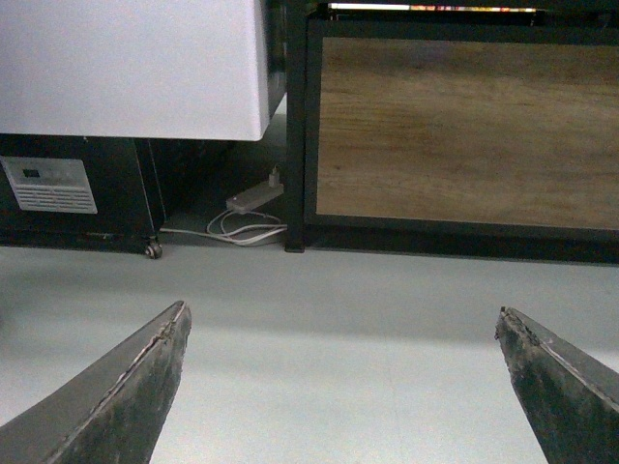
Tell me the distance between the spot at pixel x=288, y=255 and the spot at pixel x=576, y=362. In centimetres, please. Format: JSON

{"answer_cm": 97.3}

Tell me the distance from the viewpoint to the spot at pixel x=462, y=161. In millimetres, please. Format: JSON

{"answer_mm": 910}

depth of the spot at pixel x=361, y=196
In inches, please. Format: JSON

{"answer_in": 38.3}

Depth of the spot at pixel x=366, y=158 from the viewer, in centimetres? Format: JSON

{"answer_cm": 92.4}

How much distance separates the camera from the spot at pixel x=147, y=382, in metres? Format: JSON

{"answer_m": 0.079}

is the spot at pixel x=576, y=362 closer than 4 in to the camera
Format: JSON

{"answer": true}

